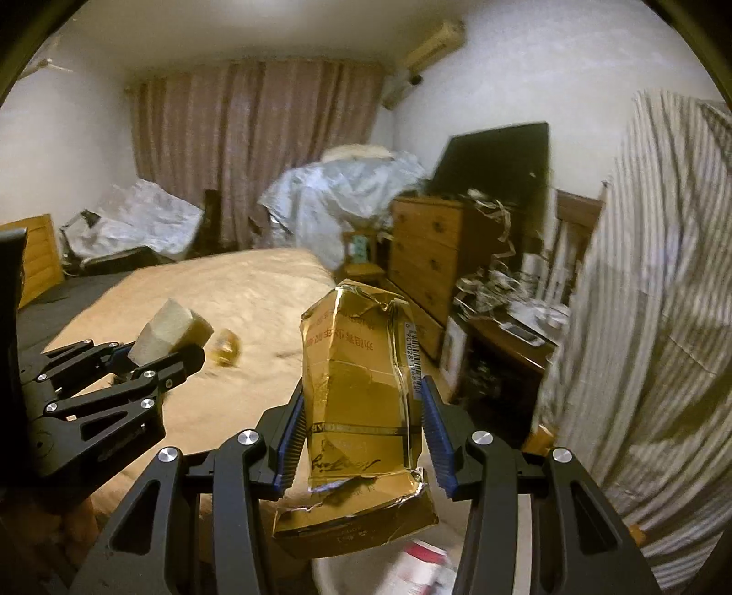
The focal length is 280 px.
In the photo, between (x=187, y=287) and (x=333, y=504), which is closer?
(x=333, y=504)

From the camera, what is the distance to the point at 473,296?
1.116 metres

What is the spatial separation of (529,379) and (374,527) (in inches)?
32.47

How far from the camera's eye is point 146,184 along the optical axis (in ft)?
6.199

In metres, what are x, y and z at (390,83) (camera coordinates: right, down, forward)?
(0.293, -2.569, 2.423)

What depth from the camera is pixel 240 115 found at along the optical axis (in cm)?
207.5

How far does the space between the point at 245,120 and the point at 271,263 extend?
2016 millimetres

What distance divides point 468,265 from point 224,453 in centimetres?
127.9

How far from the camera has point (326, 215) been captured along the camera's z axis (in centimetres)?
206.7

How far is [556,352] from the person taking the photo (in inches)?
23.91

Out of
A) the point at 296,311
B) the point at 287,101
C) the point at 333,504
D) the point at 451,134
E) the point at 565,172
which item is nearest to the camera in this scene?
the point at 333,504

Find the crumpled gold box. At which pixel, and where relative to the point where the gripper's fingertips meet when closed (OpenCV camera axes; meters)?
[359,389], offset (-0.003, -0.006, -0.025)

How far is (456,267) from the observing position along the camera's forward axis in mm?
1222

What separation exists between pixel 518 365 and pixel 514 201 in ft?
2.545

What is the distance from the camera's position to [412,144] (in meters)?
2.299

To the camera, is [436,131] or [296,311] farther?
[436,131]

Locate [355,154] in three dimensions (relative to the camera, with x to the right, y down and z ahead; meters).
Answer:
(-0.088, -1.444, 2.329)

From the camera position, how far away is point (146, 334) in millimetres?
144
